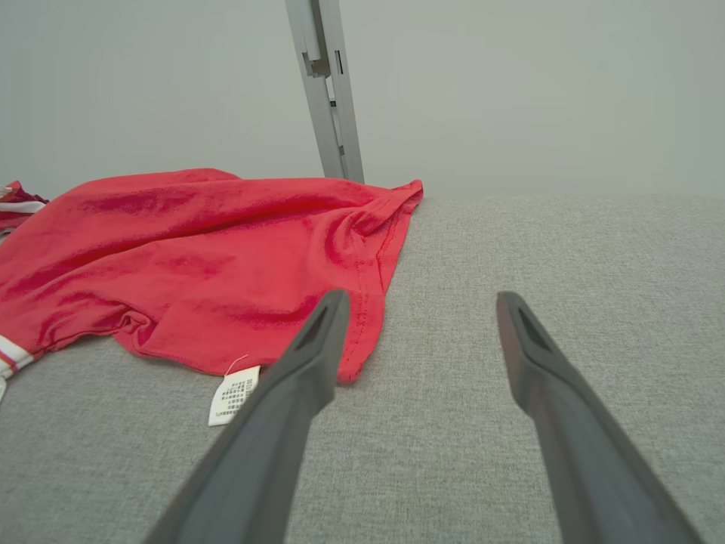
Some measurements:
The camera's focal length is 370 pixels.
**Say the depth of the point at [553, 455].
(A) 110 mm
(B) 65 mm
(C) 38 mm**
(B)

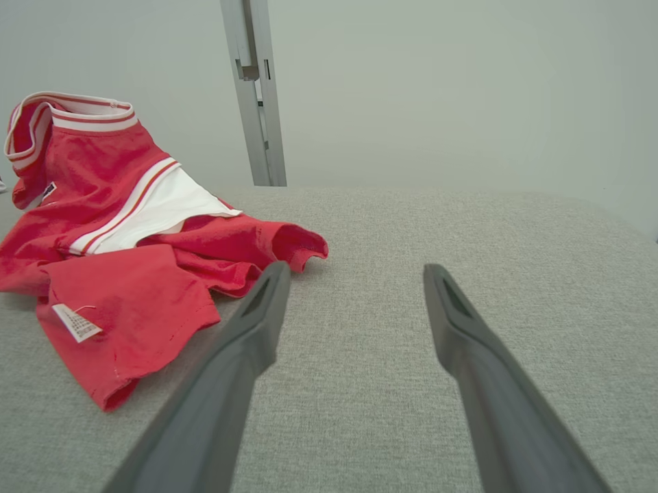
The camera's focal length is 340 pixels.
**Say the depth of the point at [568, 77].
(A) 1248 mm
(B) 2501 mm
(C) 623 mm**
(C)

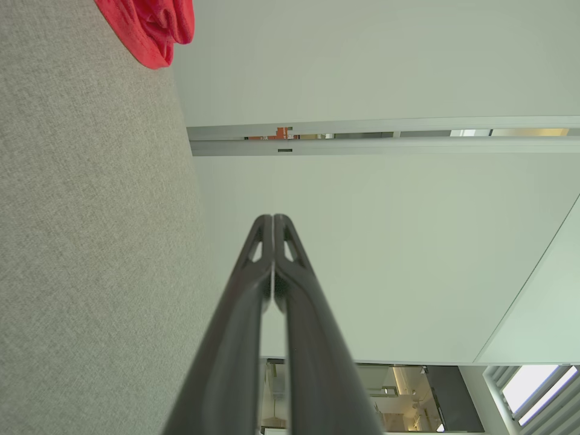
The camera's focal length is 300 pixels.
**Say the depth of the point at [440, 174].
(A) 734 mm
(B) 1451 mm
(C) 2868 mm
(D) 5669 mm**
(A)

